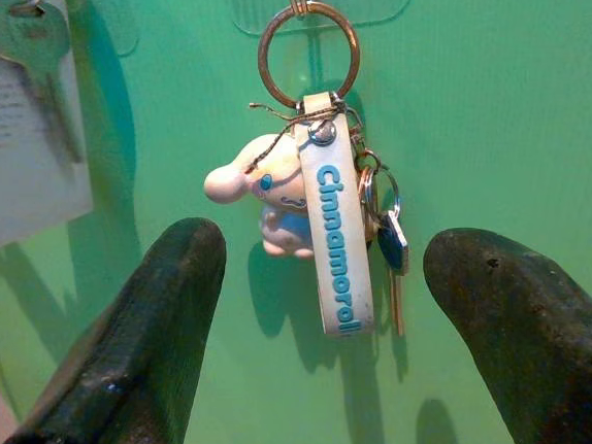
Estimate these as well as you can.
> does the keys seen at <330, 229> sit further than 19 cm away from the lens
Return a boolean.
False
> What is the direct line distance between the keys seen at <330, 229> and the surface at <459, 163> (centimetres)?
~4.4 cm
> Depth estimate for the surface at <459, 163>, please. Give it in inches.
~4.6 in
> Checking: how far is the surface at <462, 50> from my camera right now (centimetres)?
~10.7 cm
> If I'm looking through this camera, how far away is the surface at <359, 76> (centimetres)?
~11.4 cm
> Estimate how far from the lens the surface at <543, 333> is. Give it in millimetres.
~64 mm
